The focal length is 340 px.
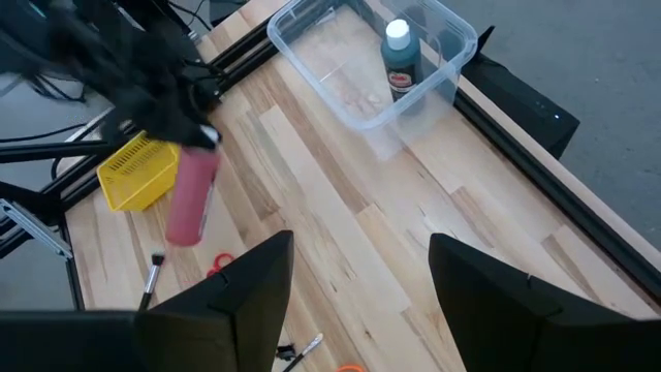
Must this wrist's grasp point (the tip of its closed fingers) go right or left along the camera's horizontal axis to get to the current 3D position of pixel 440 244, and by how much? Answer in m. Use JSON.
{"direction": "right", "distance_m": 0.021}

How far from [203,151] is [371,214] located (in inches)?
9.93

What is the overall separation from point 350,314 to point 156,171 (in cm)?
46.1

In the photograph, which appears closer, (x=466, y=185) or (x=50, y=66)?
(x=50, y=66)

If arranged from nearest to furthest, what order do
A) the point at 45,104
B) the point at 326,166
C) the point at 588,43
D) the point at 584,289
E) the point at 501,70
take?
the point at 584,289, the point at 326,166, the point at 501,70, the point at 588,43, the point at 45,104

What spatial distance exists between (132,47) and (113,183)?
0.378 meters

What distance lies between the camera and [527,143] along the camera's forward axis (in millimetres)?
466

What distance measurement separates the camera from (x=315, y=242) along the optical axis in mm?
518

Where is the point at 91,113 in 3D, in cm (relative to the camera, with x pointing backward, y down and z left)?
(-211.1, -47.7, 152.6)

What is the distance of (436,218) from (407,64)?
0.702 feet

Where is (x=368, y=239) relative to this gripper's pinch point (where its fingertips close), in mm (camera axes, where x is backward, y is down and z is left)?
(-388, 57, -43)

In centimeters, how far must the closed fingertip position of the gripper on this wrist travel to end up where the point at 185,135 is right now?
33.9

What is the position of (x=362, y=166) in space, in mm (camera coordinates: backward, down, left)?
(-538, -34, -48)

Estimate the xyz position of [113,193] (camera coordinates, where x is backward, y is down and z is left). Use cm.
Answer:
(-62.1, 1.0, 40.8)

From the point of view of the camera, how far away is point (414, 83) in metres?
0.463

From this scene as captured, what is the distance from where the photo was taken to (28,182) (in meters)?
0.710

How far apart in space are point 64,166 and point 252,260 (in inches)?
33.80

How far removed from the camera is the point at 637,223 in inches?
44.83

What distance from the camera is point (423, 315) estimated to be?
1.451 feet

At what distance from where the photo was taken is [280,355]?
0.473 metres

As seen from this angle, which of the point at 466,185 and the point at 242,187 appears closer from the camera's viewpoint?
the point at 466,185

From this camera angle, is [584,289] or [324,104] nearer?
[584,289]

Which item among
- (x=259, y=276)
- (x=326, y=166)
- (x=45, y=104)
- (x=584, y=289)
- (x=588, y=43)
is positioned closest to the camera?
(x=259, y=276)

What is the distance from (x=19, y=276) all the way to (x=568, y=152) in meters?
1.688

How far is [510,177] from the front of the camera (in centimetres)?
46.8

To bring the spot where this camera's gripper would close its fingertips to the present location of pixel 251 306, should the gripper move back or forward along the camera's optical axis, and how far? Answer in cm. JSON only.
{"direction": "back", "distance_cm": 4.2}

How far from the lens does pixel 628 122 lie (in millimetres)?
1251
